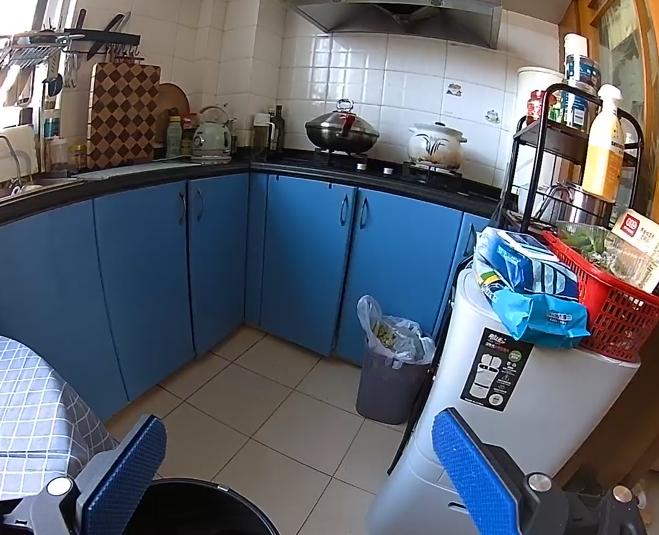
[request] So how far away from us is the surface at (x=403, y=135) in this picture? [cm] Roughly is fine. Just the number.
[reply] 158
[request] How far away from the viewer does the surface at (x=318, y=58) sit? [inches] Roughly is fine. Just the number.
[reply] 64
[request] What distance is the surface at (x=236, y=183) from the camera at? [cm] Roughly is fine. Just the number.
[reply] 127
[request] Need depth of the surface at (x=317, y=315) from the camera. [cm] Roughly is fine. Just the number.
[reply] 140
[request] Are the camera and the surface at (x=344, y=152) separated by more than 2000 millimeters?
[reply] nope
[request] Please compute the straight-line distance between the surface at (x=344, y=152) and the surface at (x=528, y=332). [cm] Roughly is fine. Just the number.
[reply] 125
